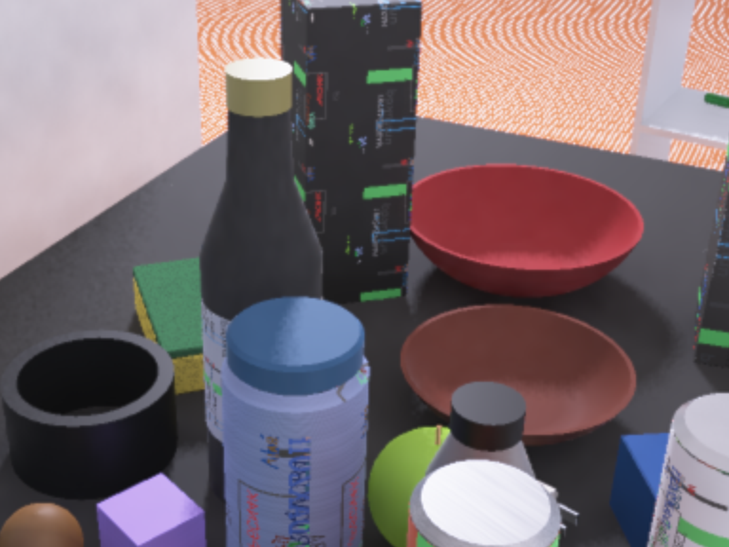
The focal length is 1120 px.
Distance (the jar @ x=295, y=456, pixel x=116, y=521) (centimetres) ... 11
farther from viewpoint pixel x=88, y=59 vs pixel x=196, y=90 ... pixel x=196, y=90
farther of pixel x=593, y=403 and the jar @ x=295, y=456 ... pixel x=593, y=403
the bowl @ x=524, y=359 distance from viewpoint (centimetres) ... 71
farther from viewpoint pixel x=116, y=521 vs pixel x=143, y=94 ... pixel x=143, y=94
range pixel x=196, y=90 to the bowl @ x=524, y=359 (centimetres) ... 62
